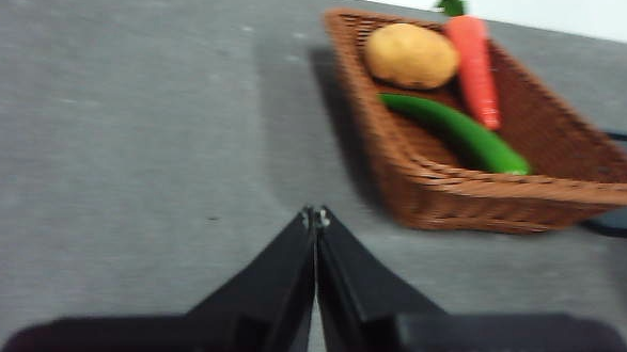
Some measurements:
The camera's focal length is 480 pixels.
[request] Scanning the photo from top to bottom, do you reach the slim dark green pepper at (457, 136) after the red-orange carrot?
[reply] Yes
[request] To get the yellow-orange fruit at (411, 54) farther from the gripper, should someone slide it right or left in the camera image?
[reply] Right
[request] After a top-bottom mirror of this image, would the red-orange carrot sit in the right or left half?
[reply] Right
